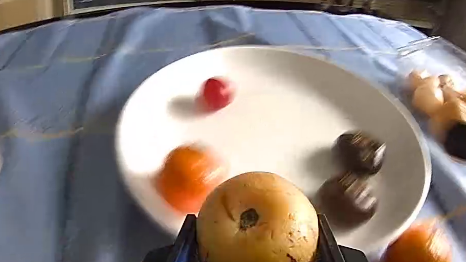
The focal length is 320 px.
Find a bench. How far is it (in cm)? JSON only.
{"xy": [0, 81], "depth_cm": 31.3}
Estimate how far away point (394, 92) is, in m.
0.384
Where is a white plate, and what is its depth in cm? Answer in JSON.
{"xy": [286, 71], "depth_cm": 34.3}
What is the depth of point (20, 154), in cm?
23.4
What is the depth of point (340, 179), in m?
0.219
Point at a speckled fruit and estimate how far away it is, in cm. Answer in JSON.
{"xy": [257, 235], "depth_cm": 9.4}
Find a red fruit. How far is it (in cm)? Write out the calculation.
Position in the image: (217, 92)
Edges: (205, 80), (221, 108)
Span in pixels = sqrt((221 - 205)^2 + (108 - 80)^2) = 32 px
Real span ≈ 3.0 cm
Depth = focal length * real span / span in pixels = 320 * 3.0 / 32 = 30.0 cm
